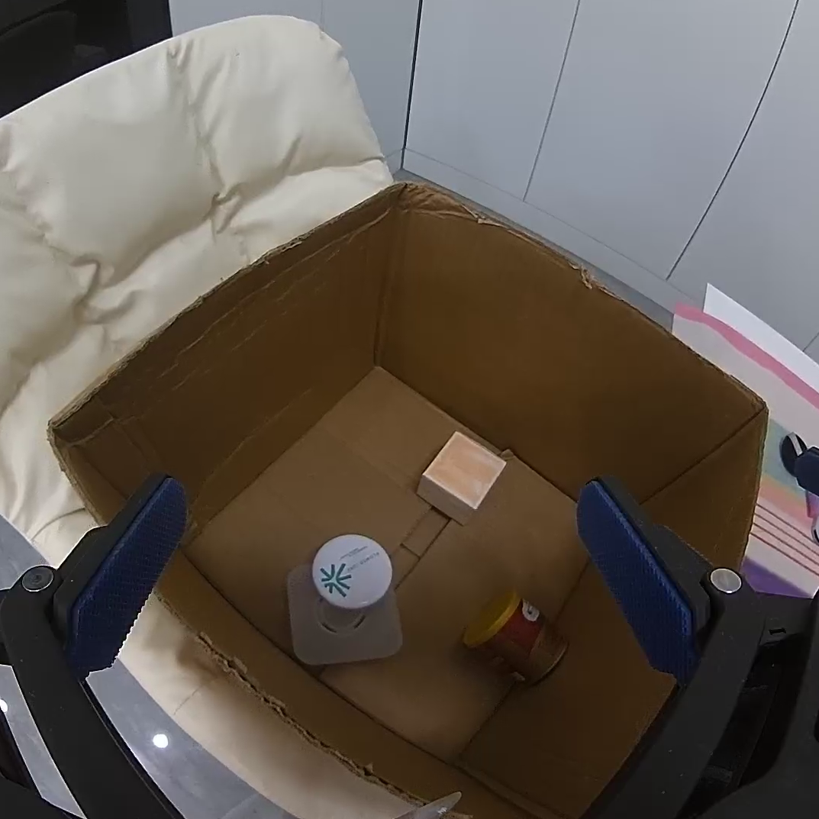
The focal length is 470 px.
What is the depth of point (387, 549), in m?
0.361
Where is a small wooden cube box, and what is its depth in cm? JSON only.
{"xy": [462, 475], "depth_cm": 35.6}
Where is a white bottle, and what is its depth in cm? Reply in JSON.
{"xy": [349, 582], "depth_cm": 29.9}
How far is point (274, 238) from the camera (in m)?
0.444
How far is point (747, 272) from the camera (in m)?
0.916
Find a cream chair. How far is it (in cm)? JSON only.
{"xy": [94, 257], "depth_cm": 31.7}
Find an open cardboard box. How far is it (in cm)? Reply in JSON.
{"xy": [536, 318], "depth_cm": 31.0}
